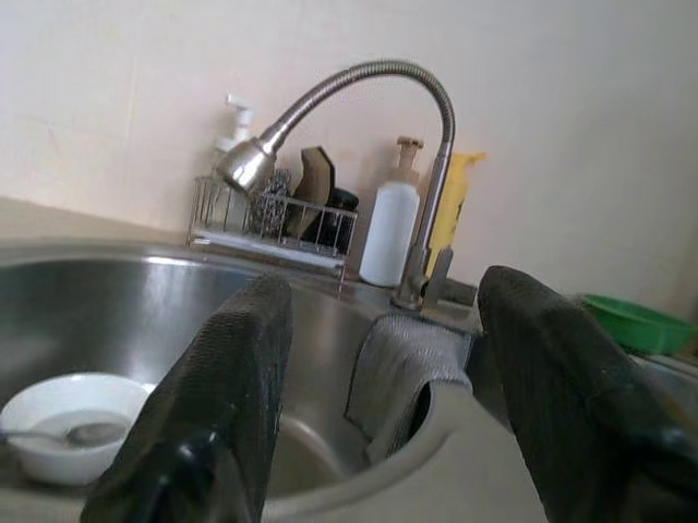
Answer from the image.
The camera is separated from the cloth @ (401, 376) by 38 cm.
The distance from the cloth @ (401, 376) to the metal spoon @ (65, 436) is 31 cm.
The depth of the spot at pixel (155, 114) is 58 cm.
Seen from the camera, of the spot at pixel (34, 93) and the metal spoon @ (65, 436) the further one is the spot at pixel (34, 93).
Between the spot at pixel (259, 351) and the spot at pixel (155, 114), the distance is 60 cm.
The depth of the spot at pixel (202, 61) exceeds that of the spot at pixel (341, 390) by 10 cm.
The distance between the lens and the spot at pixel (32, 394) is 40 cm.
